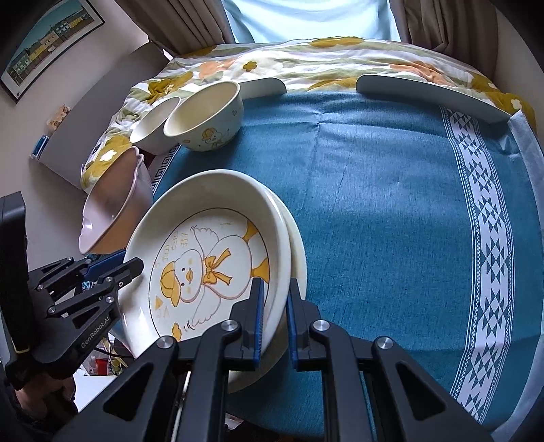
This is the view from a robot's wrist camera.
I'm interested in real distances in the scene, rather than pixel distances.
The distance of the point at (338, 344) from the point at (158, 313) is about 154 mm.
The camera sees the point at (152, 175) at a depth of 282 mm.
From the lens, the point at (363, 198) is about 162 mm away.
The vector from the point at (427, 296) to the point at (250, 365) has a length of 131 mm.
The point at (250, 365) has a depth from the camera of 66 mm.
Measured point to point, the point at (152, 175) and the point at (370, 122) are 310 mm apart.
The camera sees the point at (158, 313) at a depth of 154 mm.
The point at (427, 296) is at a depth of 116 mm.
